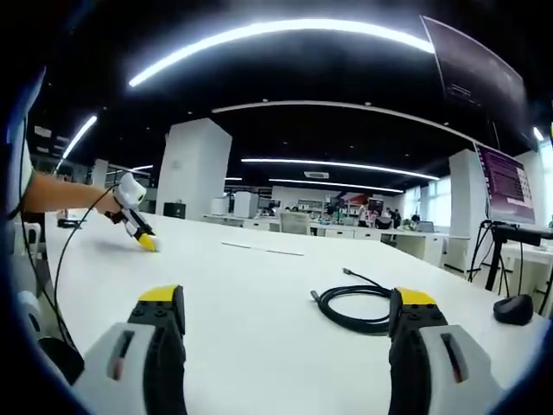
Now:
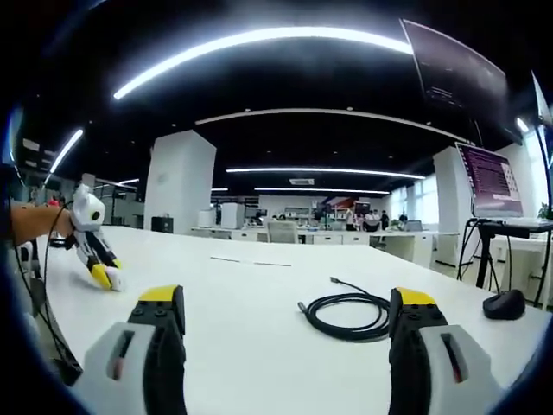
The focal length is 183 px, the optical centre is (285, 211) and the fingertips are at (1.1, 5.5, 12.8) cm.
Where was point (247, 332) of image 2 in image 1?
[256, 318]
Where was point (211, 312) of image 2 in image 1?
[219, 297]
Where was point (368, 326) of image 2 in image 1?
[382, 319]
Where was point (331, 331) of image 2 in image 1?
[343, 322]
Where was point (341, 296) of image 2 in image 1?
[355, 287]
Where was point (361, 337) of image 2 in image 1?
[374, 330]
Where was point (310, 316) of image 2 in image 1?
[323, 305]
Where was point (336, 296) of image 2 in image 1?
[349, 287]
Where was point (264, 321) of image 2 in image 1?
[275, 308]
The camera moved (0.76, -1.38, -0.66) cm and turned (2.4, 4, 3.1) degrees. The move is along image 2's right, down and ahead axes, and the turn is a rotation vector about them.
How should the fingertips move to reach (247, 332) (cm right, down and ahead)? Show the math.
Same point in image 1: (256, 318)
Lens distortion: too large to triangulate
Depth by eye ≈ 19.0 cm
Right of the camera ≈ -4.8 cm
Down from the camera ≈ 15.2 cm
From the fingertips = (right, down, depth) − fingertips = (-4.8, 15.2, 19.0) − (1.1, 5.5, 12.8) = (-5.9, 9.7, 6.2) cm
Would the fingertips close on that exact spot? no
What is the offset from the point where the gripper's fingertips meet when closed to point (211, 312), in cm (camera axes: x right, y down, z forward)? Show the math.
Same point in image 1: (219, 297)
Lens distortion: too large to triangulate
Depth by eye ≈ 22.9 cm
Right of the camera ≈ -11.3 cm
Down from the camera ≈ 15.3 cm
From the fingertips = (right, down, depth) − fingertips = (-11.3, 15.3, 22.9) − (1.1, 5.5, 12.8) = (-12.4, 9.8, 10.1) cm
Would the fingertips close on that exact spot? no
